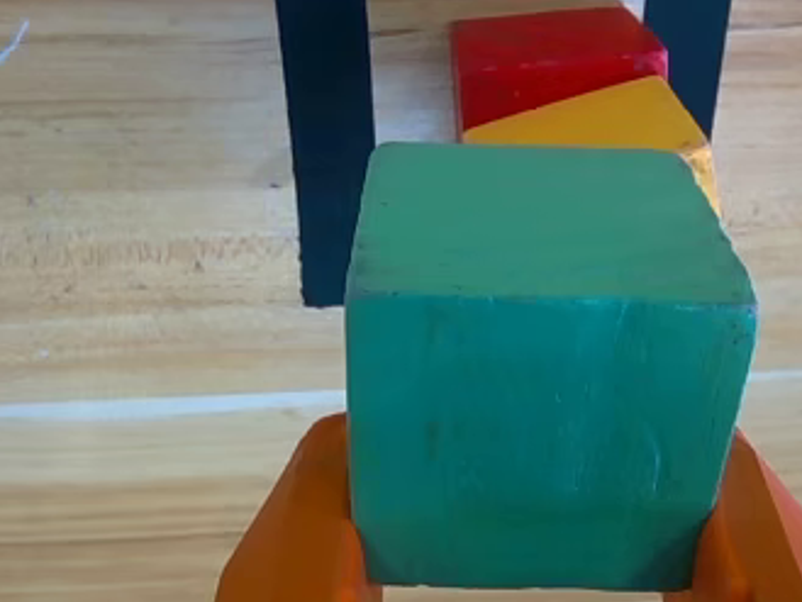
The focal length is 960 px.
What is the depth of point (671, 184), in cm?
12.1
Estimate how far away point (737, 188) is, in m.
0.242
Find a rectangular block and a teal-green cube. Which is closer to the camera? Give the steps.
Rectangular block: at (532, 59), depth ≈ 18.3 cm
Teal-green cube: at (552, 303), depth ≈ 9.7 cm
Comparison: 9.7 < 18.3
Closer: teal-green cube
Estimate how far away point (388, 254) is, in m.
0.103
